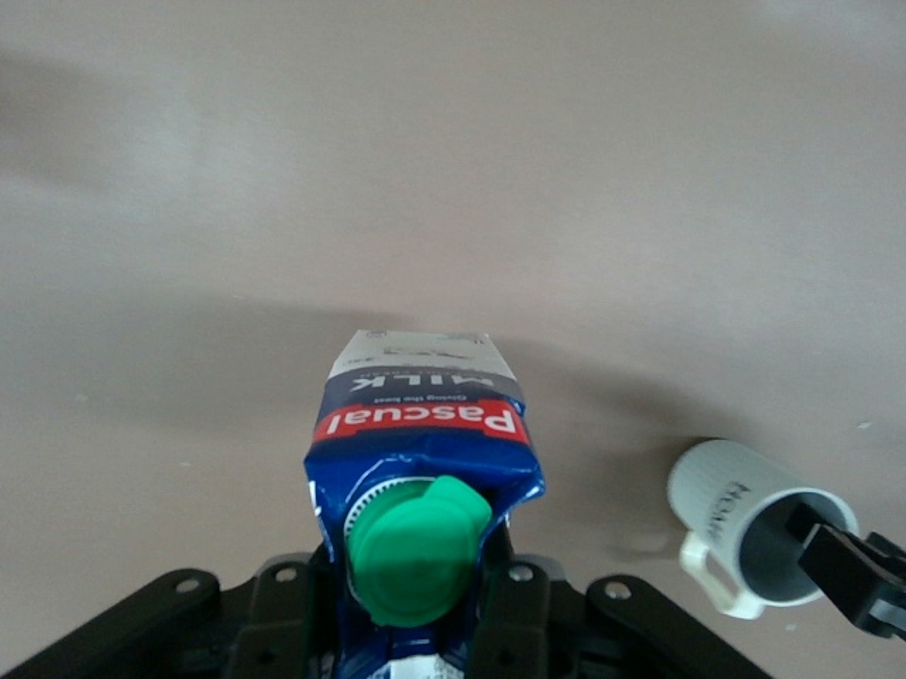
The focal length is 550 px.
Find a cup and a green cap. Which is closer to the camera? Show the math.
Cup: pixel (734, 501), depth ≈ 35.3 cm
Green cap: pixel (414, 536), depth ≈ 12.2 cm
Compare the depths: 12.2 < 35.3
Answer: green cap
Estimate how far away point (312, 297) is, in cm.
39.0
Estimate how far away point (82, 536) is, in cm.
41.0
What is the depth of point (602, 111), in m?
0.381
